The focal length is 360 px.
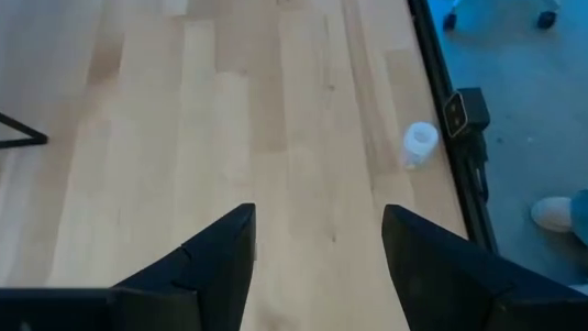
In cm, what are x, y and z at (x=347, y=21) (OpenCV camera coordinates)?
(7.8, -20.9, 51.5)

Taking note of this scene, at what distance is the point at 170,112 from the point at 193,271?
1.456 feet

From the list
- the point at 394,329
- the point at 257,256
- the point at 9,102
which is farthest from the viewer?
the point at 9,102

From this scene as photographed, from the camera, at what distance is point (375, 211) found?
1.337 ft

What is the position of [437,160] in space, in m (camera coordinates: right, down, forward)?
(0.172, -0.007, 0.427)

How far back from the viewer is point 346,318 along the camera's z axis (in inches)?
14.47

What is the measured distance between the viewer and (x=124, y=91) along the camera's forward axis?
493mm

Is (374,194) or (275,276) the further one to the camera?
(374,194)

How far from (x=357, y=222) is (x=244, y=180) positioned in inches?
5.61

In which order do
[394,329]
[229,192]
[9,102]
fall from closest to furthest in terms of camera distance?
[394,329]
[229,192]
[9,102]

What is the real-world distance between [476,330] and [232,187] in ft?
1.256

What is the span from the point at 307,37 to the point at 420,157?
244 mm

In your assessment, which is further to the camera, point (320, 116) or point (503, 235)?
point (503, 235)

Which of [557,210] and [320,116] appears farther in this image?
[557,210]

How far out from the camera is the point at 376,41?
498mm

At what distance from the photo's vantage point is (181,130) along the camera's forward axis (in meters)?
0.463

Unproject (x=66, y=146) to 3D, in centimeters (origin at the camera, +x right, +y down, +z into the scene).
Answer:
(-30.3, -2.5, 46.5)

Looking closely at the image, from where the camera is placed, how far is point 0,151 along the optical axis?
0.469m

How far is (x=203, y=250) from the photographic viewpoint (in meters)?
0.074

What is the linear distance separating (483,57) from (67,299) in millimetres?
1596

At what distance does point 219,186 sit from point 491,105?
1213 millimetres

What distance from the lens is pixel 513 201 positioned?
1173mm

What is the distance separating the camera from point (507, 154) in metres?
1.229
